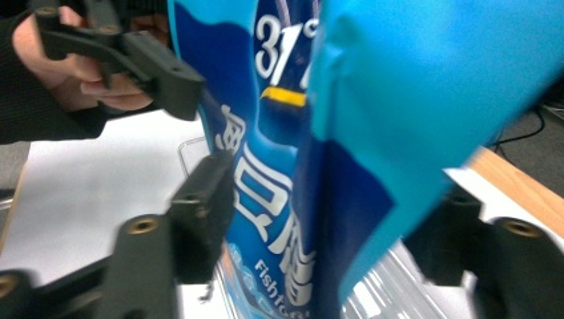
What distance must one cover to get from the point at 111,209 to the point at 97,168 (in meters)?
0.077

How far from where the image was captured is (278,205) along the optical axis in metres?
0.123

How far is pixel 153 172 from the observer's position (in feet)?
1.155

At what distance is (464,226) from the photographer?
2.96 inches

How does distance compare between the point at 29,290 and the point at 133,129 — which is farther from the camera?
the point at 133,129

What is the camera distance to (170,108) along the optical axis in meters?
0.123

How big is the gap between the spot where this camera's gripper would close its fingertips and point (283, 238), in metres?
0.029

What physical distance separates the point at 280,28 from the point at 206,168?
0.055 metres

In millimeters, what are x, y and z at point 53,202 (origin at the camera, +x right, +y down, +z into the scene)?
(-253, 49, 319)

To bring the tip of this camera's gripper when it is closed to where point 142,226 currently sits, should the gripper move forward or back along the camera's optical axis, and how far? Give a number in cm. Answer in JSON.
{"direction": "back", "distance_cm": 4.3}

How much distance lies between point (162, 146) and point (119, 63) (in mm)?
278

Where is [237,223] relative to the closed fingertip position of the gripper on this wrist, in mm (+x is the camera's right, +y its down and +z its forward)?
(-31, 27, 36)

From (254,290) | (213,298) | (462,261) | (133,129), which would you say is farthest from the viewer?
(133,129)

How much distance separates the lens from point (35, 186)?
0.337 meters

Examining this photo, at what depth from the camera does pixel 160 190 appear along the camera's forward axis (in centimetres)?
33.0

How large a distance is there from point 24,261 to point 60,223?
0.042 metres

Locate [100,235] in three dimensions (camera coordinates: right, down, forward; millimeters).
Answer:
(-182, 77, 288)

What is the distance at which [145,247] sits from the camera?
0.199ft

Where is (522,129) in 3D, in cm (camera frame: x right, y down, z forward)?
(118.8, -14.6, 141.7)

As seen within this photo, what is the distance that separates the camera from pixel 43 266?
10.48 inches

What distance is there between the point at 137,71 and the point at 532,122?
1.892 metres

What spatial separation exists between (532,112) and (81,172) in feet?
6.461

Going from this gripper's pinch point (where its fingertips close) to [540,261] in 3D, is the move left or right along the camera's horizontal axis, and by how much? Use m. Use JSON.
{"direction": "right", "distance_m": 0.044}

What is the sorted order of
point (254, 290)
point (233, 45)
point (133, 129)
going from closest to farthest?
point (233, 45), point (254, 290), point (133, 129)

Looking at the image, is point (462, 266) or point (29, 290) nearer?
point (29, 290)

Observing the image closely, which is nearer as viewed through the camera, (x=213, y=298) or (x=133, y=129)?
(x=213, y=298)

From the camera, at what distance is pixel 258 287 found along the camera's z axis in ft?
0.456
